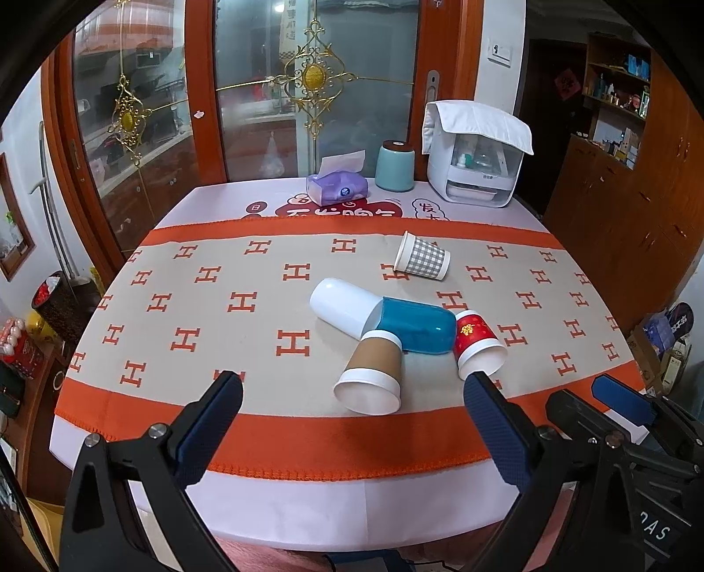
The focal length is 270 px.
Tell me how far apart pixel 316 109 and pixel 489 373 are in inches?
31.51

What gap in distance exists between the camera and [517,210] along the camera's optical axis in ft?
2.399

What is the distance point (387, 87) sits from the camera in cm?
61.8

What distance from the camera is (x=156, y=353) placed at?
0.331 meters

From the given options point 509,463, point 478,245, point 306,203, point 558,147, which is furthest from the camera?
point 558,147

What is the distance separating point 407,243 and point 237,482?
1.359 feet

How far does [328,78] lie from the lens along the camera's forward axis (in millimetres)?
586

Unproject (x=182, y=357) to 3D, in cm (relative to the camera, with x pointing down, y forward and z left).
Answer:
(8.5, 33.4, 24.4)

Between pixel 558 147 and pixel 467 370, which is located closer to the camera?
pixel 467 370

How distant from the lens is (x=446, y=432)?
0.282 meters

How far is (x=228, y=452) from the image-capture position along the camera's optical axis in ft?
0.828

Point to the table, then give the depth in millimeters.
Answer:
(352,497), 230 millimeters

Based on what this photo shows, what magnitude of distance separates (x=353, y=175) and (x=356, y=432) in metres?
0.587

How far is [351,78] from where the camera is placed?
0.592m

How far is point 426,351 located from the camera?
34.1 cm

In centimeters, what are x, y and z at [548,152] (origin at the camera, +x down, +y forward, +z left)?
(-146.7, 188.6, -198.9)

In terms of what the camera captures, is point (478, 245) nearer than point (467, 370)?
No

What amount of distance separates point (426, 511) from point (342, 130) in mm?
910
